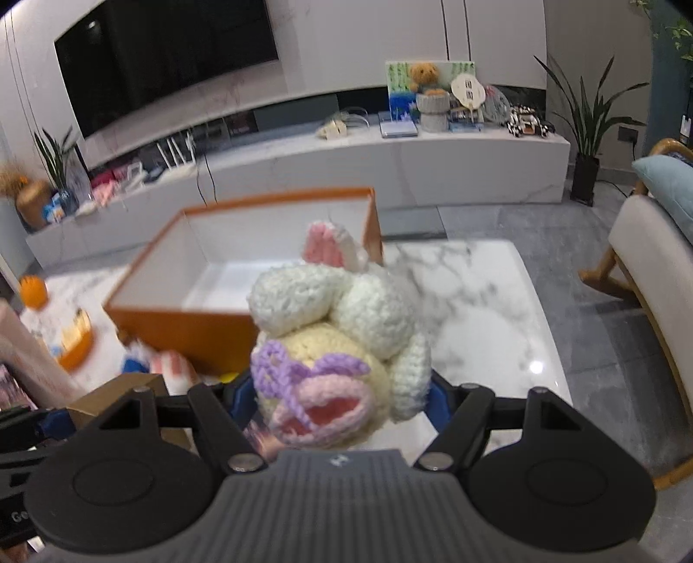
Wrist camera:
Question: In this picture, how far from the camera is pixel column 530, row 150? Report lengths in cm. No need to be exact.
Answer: 108

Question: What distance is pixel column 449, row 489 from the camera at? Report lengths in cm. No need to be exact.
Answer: 5

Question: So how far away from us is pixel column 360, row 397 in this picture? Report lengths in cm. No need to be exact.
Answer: 9

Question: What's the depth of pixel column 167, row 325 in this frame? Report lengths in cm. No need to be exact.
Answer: 28

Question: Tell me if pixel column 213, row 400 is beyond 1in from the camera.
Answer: yes

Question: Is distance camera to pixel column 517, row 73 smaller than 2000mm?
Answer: yes

